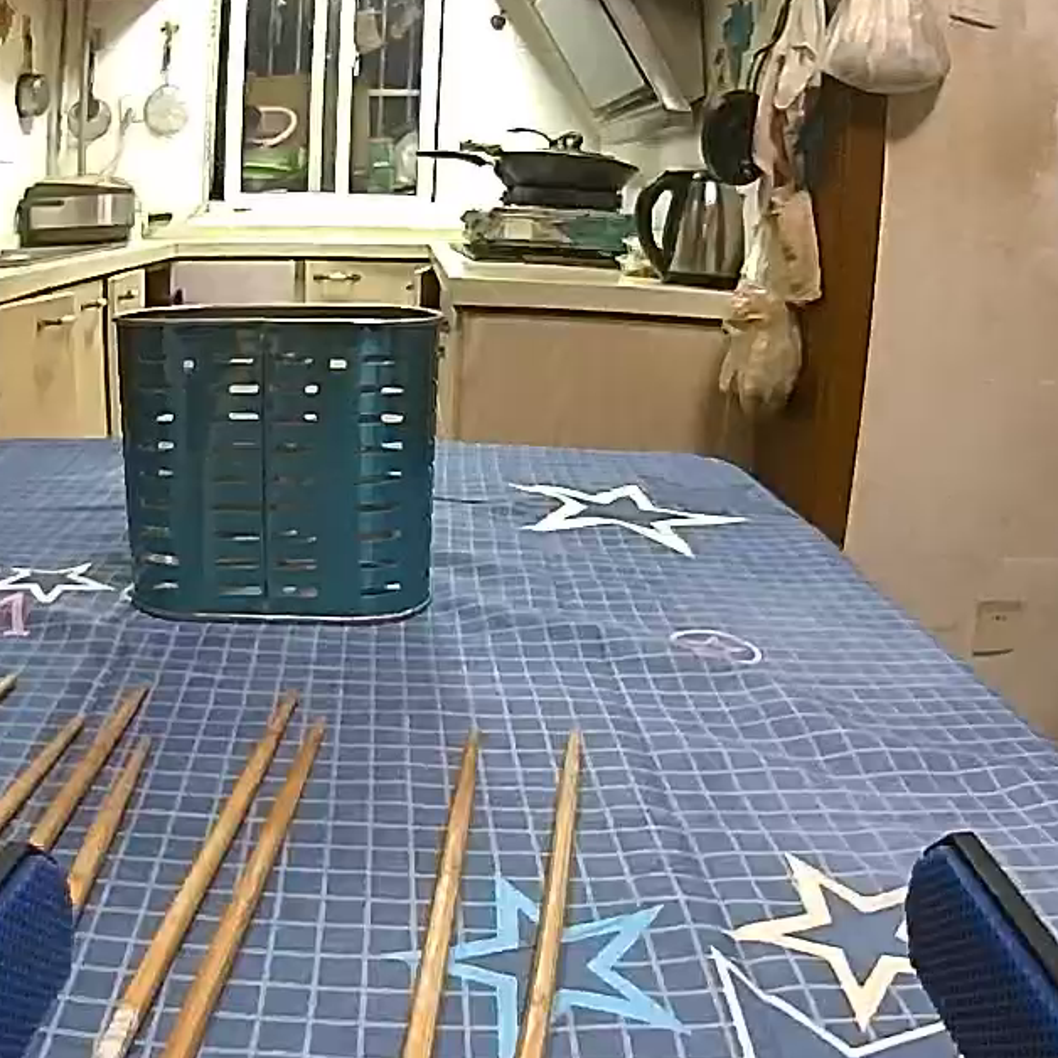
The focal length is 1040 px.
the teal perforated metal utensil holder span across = 5.6 inches
